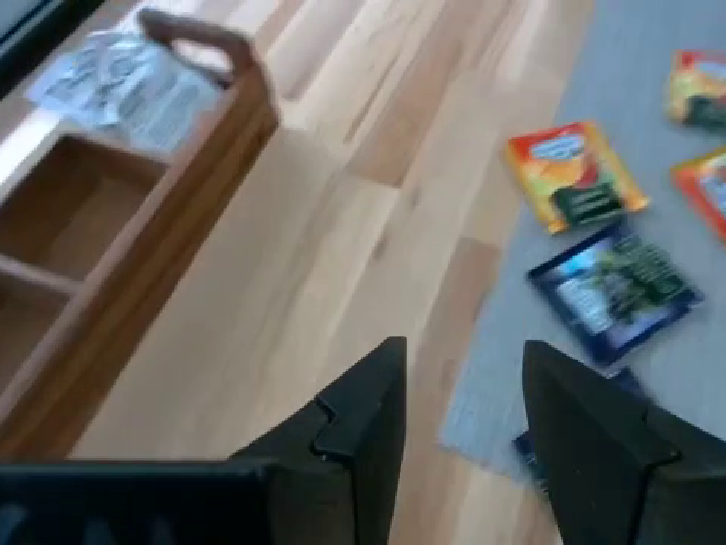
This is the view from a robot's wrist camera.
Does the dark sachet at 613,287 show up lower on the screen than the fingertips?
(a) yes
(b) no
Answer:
b
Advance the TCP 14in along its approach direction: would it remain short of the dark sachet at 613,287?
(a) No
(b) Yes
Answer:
a
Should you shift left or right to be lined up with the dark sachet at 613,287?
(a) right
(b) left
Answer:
a
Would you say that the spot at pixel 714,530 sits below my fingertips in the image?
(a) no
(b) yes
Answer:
b
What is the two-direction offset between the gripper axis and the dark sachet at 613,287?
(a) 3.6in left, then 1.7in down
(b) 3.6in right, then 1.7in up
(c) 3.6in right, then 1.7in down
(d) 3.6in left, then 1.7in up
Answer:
c
